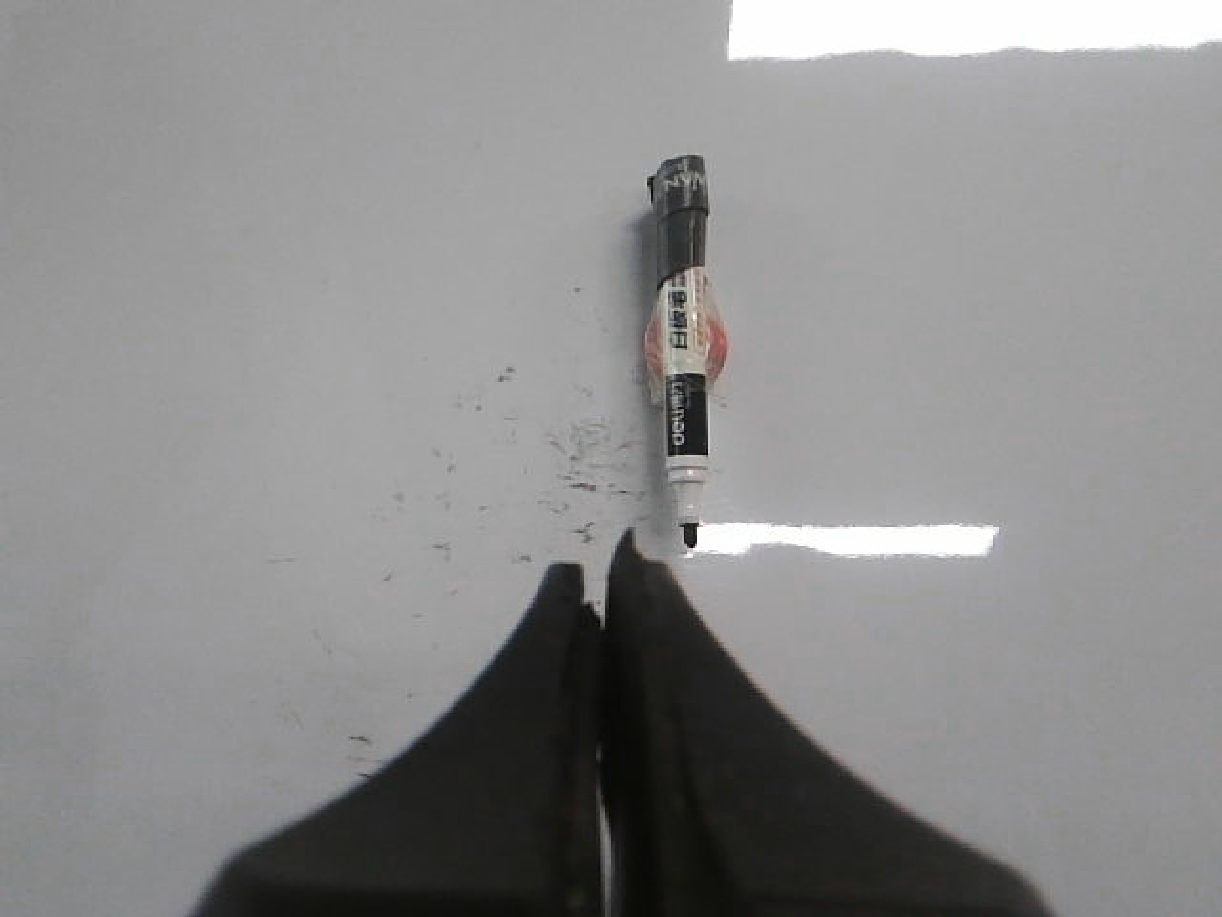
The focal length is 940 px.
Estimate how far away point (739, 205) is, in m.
0.356
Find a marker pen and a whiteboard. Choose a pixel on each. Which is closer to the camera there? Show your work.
Marker pen: at (686, 373), depth ≈ 31.8 cm
Whiteboard: at (231, 287), depth ≈ 35.1 cm
Depths: 31.8 < 35.1
Closer: marker pen
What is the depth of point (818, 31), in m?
0.367
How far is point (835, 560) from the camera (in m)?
0.331
